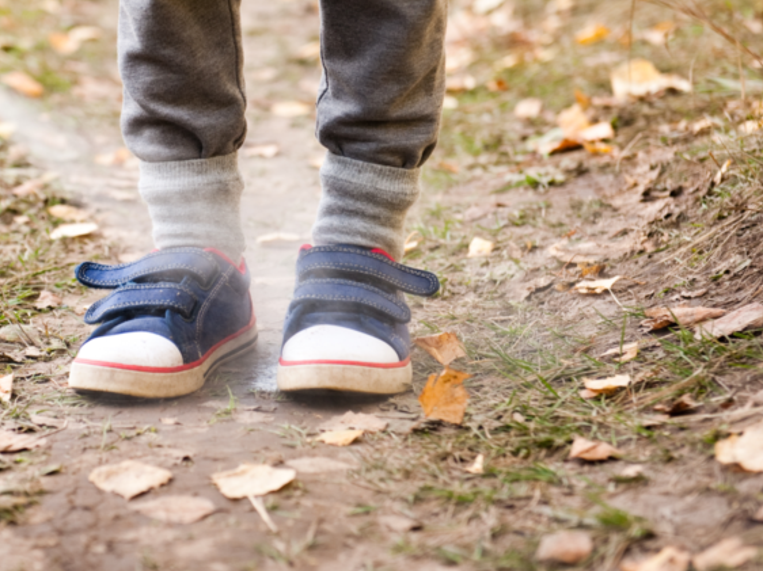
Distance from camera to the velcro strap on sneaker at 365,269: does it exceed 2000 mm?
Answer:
No
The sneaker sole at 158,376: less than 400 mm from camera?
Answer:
No
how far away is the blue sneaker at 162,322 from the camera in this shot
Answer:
Approx. 796 mm
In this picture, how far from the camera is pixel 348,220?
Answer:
Approx. 841 mm
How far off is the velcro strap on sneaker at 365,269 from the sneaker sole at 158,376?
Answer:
Approx. 147 mm
